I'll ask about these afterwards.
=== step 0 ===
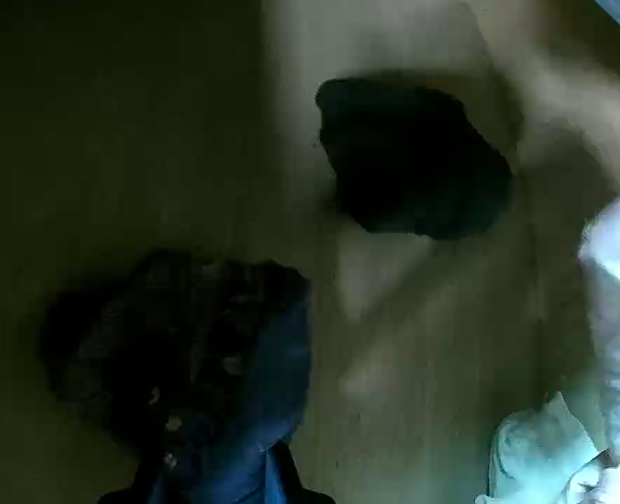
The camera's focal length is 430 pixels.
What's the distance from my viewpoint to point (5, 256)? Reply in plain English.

Maybe 0.120 m.

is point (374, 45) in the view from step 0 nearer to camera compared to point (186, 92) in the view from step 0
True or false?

false

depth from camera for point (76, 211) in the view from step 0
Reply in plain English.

Looks like 0.135 m.

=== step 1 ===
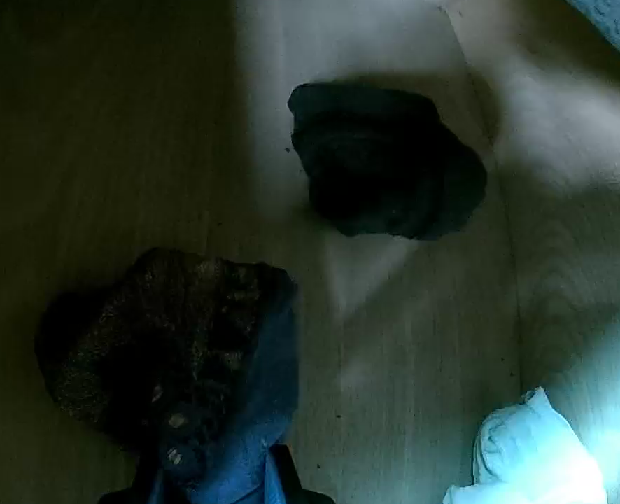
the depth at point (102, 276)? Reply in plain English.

Depth: 0.133 m.

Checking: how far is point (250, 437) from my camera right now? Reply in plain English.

That's 0.096 m.

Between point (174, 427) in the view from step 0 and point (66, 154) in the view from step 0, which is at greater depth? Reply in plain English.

Point (66, 154) in the view from step 0 is further away.

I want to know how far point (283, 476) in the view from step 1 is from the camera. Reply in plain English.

About 0.091 m from the camera.

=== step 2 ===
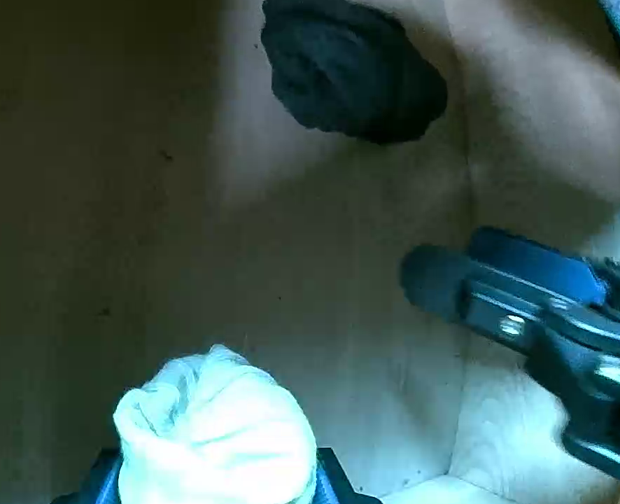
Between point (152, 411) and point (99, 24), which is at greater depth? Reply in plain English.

Point (99, 24) is more distant.

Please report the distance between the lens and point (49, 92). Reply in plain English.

About 0.117 m.

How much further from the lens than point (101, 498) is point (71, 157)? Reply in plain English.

by 0.043 m

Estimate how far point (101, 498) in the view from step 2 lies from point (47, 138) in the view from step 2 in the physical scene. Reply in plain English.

It comes to 0.109 m.

